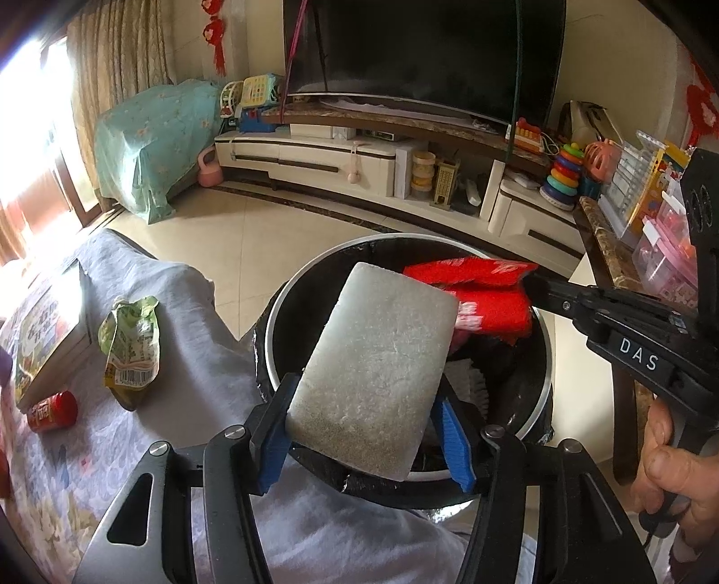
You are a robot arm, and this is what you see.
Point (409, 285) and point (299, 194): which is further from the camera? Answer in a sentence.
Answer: Comparing point (299, 194) and point (409, 285), the more distant object is point (299, 194).
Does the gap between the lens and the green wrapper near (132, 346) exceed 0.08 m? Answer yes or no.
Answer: yes
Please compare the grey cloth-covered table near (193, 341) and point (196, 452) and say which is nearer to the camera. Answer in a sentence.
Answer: In this photo, of the grey cloth-covered table near (193, 341) and point (196, 452), the one closer to the camera is point (196, 452).
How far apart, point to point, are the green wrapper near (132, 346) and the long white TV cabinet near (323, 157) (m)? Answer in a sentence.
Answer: Between the green wrapper near (132, 346) and the long white TV cabinet near (323, 157), the distance is 1.029 m.
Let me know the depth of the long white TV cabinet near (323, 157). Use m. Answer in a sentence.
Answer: The camera sees the long white TV cabinet near (323, 157) at a depth of 0.986 m.
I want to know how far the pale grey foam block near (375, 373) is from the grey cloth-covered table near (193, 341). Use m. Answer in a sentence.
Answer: The Euclidean distance from the pale grey foam block near (375, 373) to the grey cloth-covered table near (193, 341) measures 0.176 m.
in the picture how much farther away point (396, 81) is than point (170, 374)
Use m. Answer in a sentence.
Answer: How much farther point (396, 81) is than point (170, 374) from the camera: 0.646 m.
